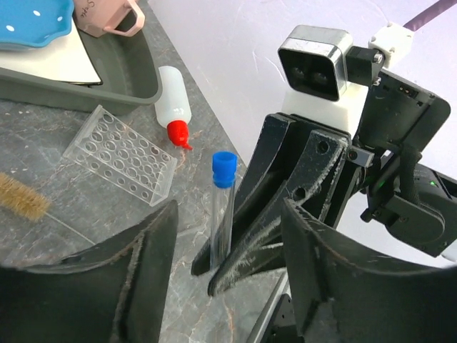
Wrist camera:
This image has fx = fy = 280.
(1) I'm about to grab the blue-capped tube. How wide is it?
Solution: 1.1 cm.
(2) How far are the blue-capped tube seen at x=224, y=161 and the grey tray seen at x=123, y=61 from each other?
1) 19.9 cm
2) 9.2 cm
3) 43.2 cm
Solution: 3
